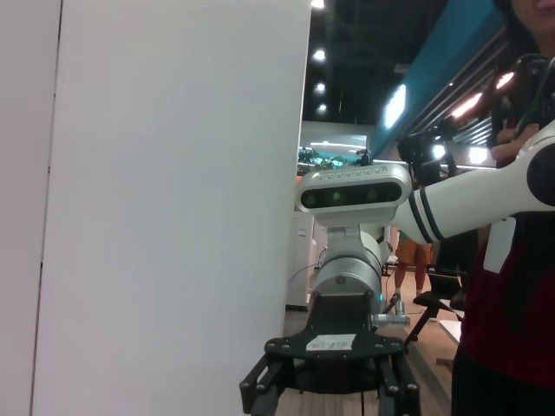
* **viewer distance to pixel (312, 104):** 627 cm
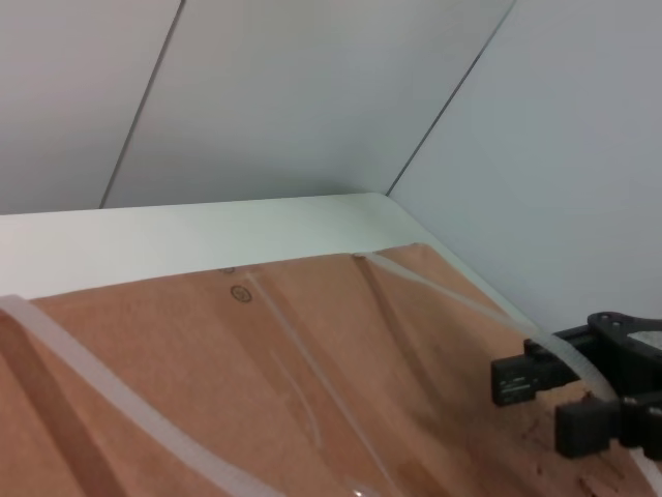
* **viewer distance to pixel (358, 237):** 76 cm
